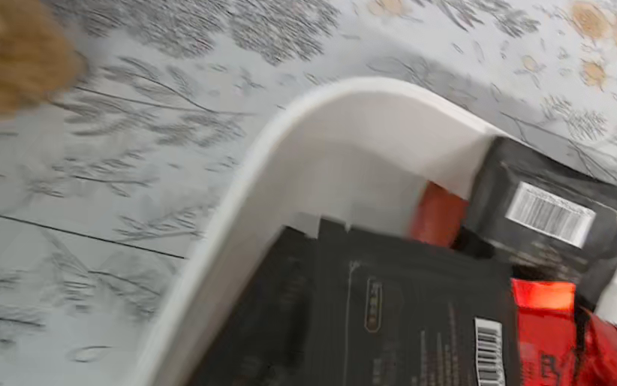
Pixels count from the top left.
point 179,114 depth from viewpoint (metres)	0.24
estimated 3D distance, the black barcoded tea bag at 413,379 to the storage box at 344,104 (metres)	0.09
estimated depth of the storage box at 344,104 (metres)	0.19
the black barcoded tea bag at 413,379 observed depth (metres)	0.16
